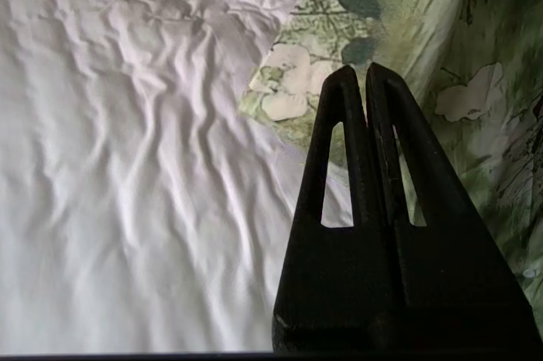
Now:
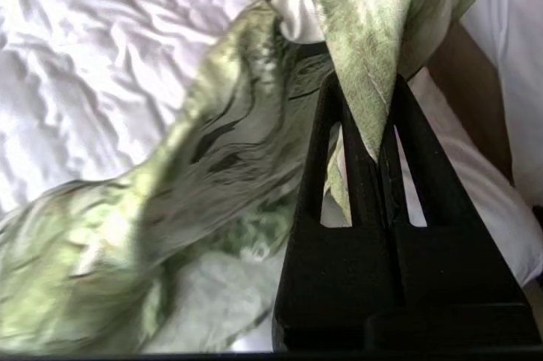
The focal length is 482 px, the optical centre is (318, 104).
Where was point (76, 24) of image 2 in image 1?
out of view
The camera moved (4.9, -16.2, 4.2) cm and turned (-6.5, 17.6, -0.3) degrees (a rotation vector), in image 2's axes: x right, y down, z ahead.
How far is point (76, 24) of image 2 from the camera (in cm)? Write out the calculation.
Match in image 1: out of view, so can't triangulate
Depth ~ 69.4 cm
